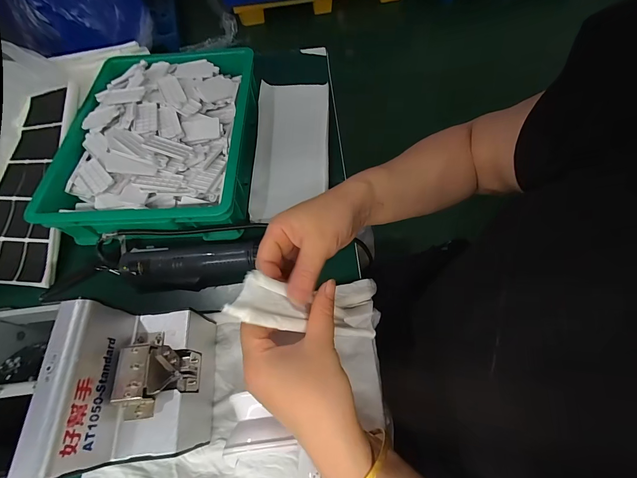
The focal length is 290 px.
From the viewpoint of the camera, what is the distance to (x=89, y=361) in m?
0.248

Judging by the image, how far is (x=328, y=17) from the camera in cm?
176.5

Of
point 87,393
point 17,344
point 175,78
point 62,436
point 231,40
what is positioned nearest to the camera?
point 62,436

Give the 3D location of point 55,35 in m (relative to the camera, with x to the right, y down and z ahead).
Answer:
(-1.161, -0.901, 1.299)

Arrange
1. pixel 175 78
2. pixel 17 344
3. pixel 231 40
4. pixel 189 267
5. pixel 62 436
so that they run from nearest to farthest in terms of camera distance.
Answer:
pixel 62 436 → pixel 17 344 → pixel 189 267 → pixel 175 78 → pixel 231 40

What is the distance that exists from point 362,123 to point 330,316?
1.700m

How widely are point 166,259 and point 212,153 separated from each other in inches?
6.34

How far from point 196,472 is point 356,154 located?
1.825 meters

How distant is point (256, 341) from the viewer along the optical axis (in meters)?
0.226

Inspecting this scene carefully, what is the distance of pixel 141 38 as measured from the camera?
1.577 meters

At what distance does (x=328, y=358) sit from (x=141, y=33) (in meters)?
2.029

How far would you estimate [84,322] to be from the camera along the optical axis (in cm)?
24.2

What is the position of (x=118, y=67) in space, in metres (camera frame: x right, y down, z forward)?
(-0.347, -0.297, 0.510)

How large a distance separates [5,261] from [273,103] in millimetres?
455

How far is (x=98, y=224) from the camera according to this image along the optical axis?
1.224ft

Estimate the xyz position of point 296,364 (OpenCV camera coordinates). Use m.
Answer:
(-0.017, 0.094, 0.221)

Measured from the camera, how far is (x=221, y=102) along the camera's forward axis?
1.529 feet

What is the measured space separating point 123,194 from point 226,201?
14.7 cm

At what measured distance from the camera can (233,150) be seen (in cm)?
42.3

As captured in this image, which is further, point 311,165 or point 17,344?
point 311,165

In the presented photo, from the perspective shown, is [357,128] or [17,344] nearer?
[17,344]

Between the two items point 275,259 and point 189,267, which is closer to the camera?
point 275,259

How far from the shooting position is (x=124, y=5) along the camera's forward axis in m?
1.448
